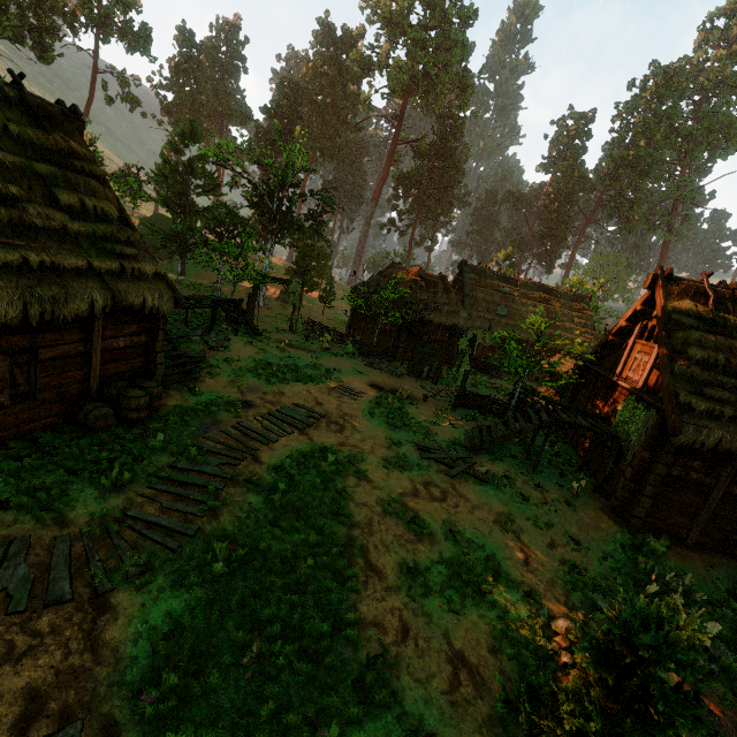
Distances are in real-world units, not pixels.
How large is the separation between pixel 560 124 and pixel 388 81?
32.3 m

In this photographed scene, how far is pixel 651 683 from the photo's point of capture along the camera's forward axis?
3611 millimetres

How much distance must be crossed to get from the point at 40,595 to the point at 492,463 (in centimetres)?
1210

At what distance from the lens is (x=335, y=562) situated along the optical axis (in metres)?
7.56

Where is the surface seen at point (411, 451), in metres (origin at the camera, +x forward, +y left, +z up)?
(12.79, -1.50, -2.90)

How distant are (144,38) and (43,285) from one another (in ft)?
163

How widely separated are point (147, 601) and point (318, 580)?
285cm

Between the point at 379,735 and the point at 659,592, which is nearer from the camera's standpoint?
the point at 379,735

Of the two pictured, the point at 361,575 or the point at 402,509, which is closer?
the point at 361,575

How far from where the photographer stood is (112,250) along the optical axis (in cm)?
966

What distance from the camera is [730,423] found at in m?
10.4

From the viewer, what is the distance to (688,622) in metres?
3.76

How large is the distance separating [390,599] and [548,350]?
2834cm

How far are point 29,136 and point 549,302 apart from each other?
33.4 meters

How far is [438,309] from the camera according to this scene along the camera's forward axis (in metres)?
26.2

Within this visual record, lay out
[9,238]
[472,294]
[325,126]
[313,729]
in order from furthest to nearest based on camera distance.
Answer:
[325,126]
[472,294]
[9,238]
[313,729]

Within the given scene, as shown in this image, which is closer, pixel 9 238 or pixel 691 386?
pixel 9 238

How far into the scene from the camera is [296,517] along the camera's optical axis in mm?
8273

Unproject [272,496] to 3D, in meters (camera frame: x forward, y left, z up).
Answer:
(8.53, 2.23, -2.97)

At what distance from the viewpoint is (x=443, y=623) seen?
7070 millimetres

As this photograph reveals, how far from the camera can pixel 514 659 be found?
687cm

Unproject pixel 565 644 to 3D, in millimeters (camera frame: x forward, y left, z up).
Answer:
(7316, -3921, -5476)

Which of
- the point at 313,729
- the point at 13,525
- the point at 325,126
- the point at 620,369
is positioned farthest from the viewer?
the point at 325,126
